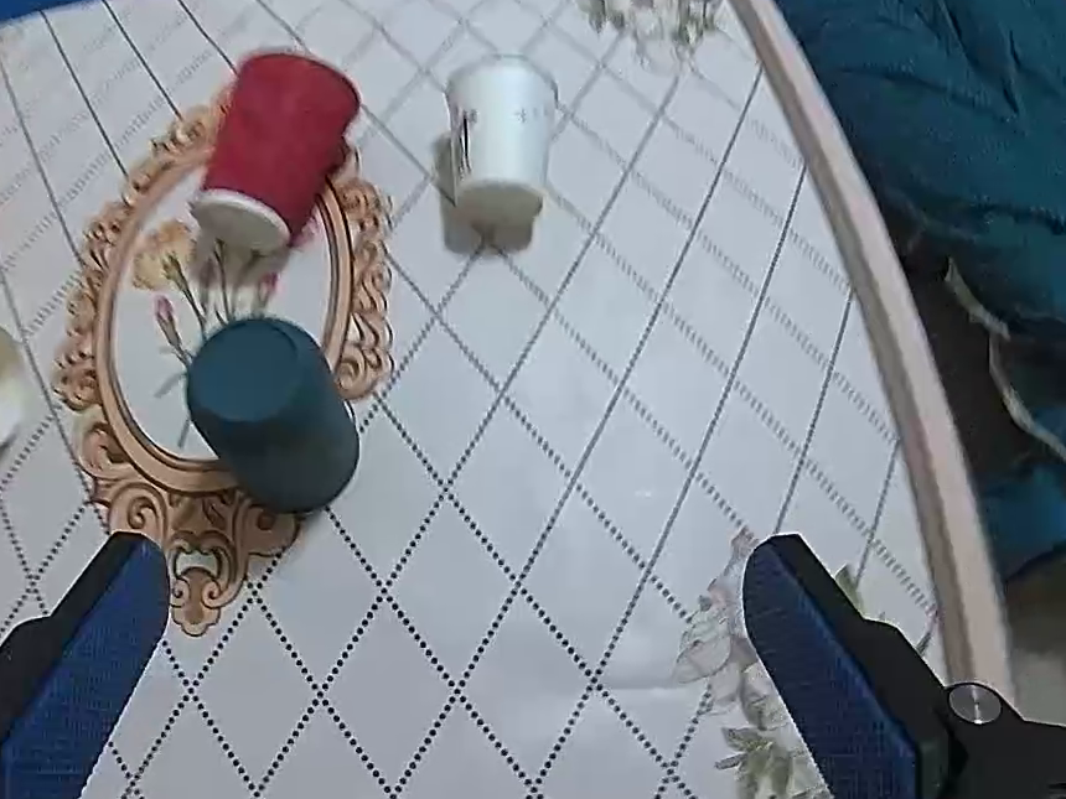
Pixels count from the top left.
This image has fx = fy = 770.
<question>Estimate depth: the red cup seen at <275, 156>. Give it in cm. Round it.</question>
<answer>42</answer>
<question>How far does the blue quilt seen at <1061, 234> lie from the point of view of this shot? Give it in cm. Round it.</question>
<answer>83</answer>
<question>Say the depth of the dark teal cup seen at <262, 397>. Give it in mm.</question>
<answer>300</answer>
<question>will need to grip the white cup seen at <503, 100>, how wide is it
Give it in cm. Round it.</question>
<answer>6</answer>
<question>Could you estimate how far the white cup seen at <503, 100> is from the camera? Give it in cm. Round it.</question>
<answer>43</answer>
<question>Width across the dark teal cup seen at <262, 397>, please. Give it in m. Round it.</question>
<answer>0.06</answer>
